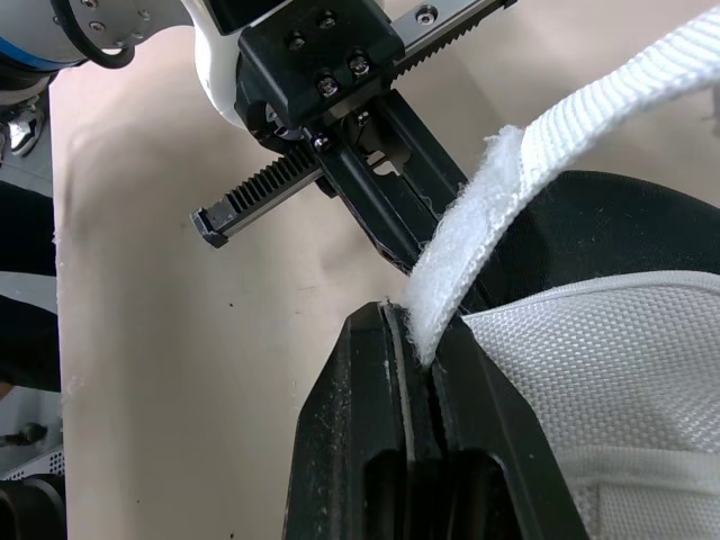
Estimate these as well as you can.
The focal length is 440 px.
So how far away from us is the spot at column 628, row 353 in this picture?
8.3 cm
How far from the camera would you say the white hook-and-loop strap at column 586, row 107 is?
6.9 cm
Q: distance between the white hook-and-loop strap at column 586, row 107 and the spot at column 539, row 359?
4.6 cm
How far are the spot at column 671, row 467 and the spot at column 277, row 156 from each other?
18.8 cm
